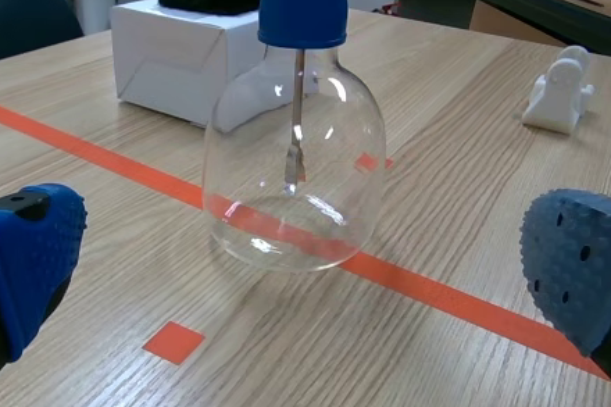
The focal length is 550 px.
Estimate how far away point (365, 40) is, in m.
0.664
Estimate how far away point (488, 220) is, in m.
0.333
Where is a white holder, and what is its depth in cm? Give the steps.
Position in the image: (561, 95)
Endpoints: (545, 128), (582, 48)
Size in pixels = √((582 − 545)² + (128 − 48)²) = 88 px
True size ≈ 7.3 cm
Depth = focal length × true size ÷ size in pixels = 550 × 7.3 ÷ 88 = 45.6 cm
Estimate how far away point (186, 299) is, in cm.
26.2
